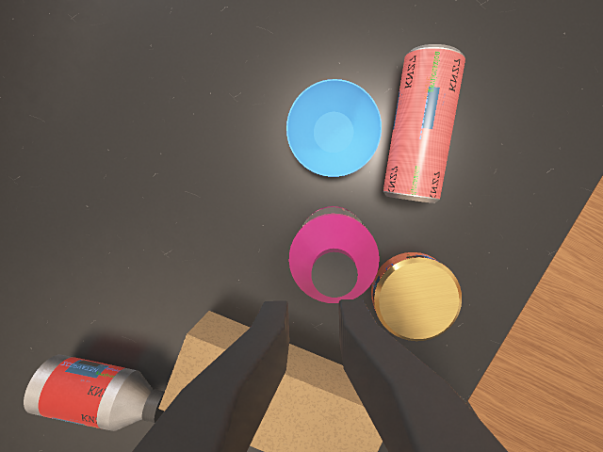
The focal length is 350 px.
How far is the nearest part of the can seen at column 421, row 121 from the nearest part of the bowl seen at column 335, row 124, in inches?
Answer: Roughly 0.4 in.
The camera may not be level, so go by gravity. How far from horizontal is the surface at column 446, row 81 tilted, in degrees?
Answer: Roughly 16 deg.
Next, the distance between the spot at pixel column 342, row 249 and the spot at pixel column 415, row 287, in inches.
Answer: Roughly 5.2 in.
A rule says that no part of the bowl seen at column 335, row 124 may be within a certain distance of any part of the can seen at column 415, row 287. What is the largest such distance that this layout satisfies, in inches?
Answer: Roughly 3.8 in.
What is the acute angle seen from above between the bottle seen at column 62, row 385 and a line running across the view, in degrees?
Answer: Roughly 11 deg.
